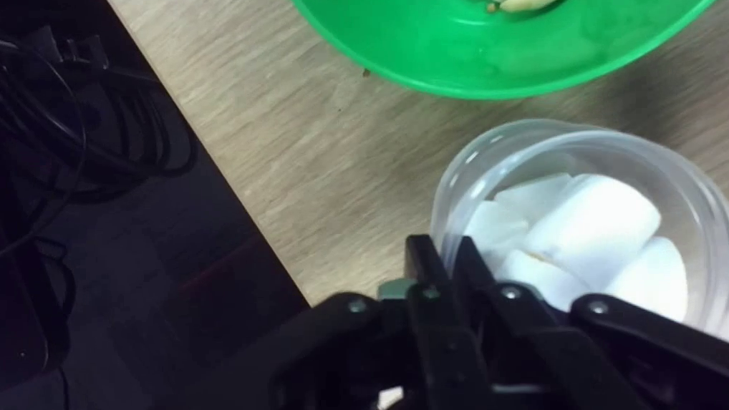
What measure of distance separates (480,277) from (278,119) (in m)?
0.140

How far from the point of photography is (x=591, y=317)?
0.119 metres

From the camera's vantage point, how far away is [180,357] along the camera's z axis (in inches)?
44.14

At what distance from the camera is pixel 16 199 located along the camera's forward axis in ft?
0.828

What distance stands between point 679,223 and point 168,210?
102.7 cm

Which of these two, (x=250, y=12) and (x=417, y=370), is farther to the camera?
(x=250, y=12)

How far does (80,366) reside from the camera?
116.7cm

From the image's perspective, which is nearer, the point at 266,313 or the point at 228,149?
the point at 228,149

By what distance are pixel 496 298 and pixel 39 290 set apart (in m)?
0.224

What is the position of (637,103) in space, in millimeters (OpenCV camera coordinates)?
(109, -41, 214)

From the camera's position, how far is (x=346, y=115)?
0.784 feet

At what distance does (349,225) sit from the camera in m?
0.247

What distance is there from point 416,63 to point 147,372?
1.165 meters

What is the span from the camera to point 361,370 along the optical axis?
0.397ft

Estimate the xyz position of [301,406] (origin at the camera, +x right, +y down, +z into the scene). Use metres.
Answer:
(-0.012, 0.039, 0.100)

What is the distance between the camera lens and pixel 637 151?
0.166m
